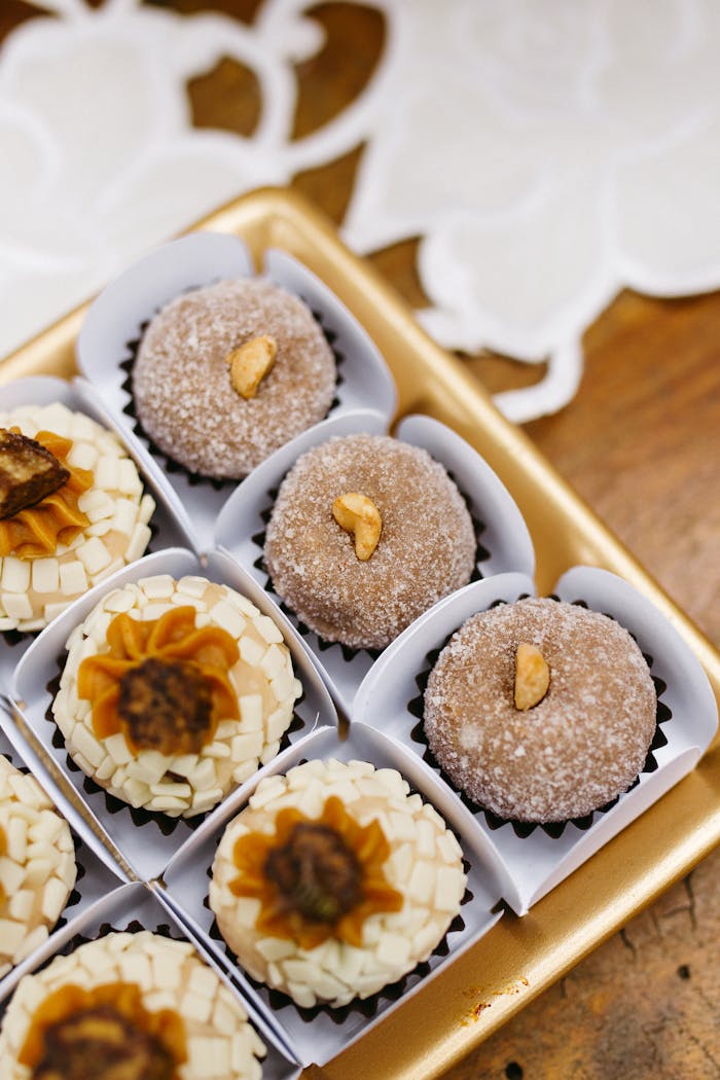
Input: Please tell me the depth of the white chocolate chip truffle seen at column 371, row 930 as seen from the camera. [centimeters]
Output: Approximately 20.7 cm.
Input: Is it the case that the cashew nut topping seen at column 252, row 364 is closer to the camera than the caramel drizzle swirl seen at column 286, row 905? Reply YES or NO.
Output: NO
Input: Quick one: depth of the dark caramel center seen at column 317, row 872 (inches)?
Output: Depth: 7.9 in.
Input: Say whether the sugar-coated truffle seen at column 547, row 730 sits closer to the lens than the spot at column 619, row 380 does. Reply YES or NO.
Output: YES
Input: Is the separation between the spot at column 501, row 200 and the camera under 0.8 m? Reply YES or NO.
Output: YES
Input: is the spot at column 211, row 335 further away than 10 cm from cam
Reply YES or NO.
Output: YES
